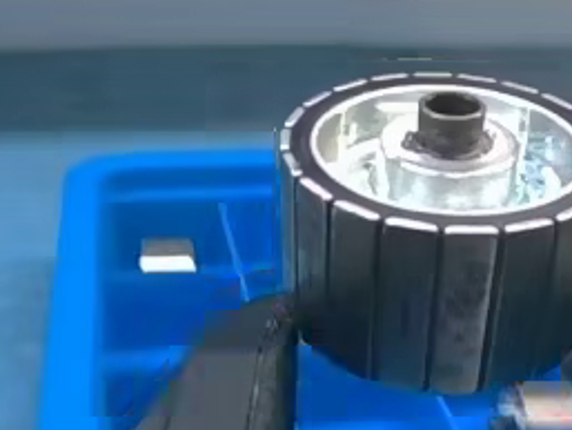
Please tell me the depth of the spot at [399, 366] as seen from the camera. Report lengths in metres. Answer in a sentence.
Judging by eye, the spot at [399, 366] is 0.097 meters from the camera.
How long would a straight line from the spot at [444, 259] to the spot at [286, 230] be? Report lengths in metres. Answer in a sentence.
Between the spot at [444, 259] and the spot at [286, 230], the distance is 0.021 meters.
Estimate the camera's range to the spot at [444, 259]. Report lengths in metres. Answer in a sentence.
The camera depth at the spot at [444, 259] is 0.088 meters.
